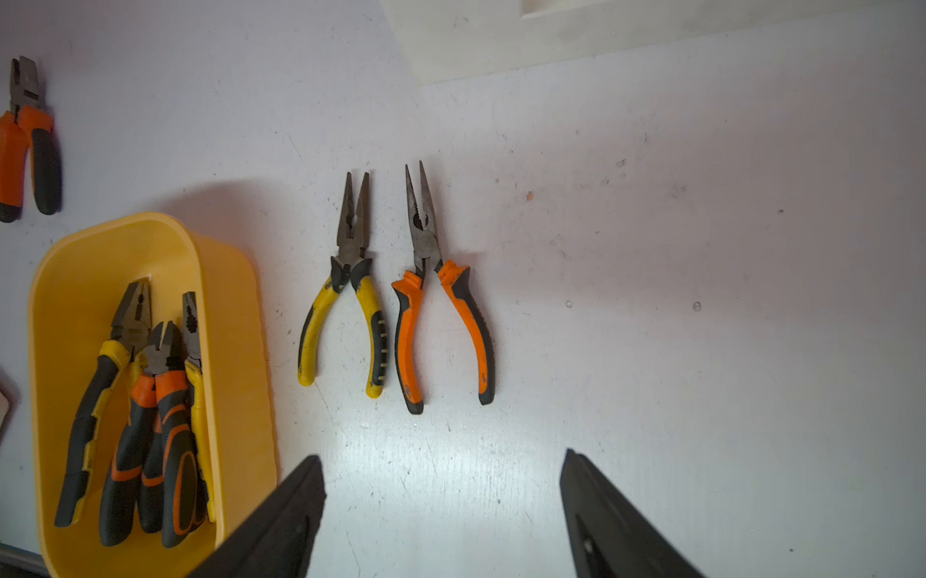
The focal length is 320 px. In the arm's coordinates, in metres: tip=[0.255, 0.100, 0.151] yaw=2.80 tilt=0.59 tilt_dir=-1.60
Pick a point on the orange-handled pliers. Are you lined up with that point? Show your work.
Orange-handled pliers: pixel (422, 223)
Spot straight below the gripper: (491, 387)
Error right in the image ≈ -0.054 m
Error up in the image ≈ 0.112 m
Image right, in the arm's axes = (cos(yaw), sin(yaw)) = (cos(2.80), sin(2.80)) = (-0.942, 0.335)
Image up, in the arm's axes = (-sin(yaw), cos(yaw)) = (-0.335, -0.942)
Move = error right × image right + error up × image up = -0.054 × (-0.942, 0.335) + 0.112 × (-0.335, -0.942) = (0.013, -0.124) m
Goal = tip + move = (0.255, 0.100) + (0.013, -0.124) = (0.268, -0.024) m
Distance to move = √(0.013² + (-0.124)²) = 0.125 m
Lined up (within 0.02 m)? 0.125 ≥ 0.02, so no
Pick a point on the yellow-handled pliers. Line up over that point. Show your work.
Yellow-handled pliers: pixel (348, 266)
Spot straight below the gripper: (491, 387)
Error right in the image ≈ -0.111 m
Error up in the image ≈ 0.082 m
Image right, in the arm's axes = (cos(yaw), sin(yaw)) = (cos(2.80), sin(2.80)) = (-0.942, 0.335)
Image up, in the arm's axes = (-sin(yaw), cos(yaw)) = (-0.335, -0.942)
Move = error right × image right + error up × image up = -0.111 × (-0.942, 0.335) + 0.082 × (-0.335, -0.942) = (0.077, -0.114) m
Goal = tip + move = (0.255, 0.100) + (0.077, -0.114) = (0.332, -0.014) m
Distance to move = √(0.077² + (-0.114)²) = 0.138 m
Lined up to begin with (within 0.02 m)? 0.138 ≥ 0.02, so no
